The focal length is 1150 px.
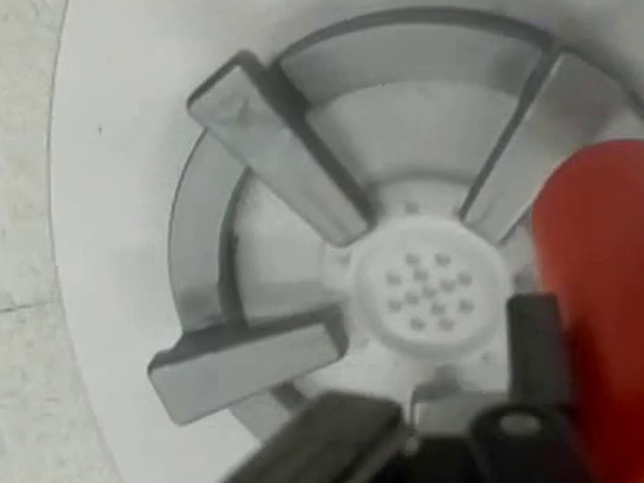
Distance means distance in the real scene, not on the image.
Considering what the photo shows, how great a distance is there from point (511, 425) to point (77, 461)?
847mm

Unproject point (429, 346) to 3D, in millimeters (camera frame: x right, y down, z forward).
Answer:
(26, 25, 274)

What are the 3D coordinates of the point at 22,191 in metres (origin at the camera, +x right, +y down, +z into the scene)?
(-0.207, -0.035, 0.848)

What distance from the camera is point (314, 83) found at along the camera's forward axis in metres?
0.263

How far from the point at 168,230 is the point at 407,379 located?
7.3cm

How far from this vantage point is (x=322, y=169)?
10.03 inches

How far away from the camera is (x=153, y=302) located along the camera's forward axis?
1.024 ft

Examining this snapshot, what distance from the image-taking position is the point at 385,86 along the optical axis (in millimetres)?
261

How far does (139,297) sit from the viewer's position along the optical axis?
0.313 m

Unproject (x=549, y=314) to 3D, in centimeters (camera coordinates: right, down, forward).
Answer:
(3.2, 1.0, 15.8)

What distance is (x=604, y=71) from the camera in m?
0.233

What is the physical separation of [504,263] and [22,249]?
2.150ft

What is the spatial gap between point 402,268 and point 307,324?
28 mm

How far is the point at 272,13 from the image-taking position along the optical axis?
0.271m

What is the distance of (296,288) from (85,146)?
6.4cm

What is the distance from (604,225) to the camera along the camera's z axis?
0.172 m

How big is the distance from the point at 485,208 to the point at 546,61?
0.035 m

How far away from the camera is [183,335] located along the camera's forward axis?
0.300 meters
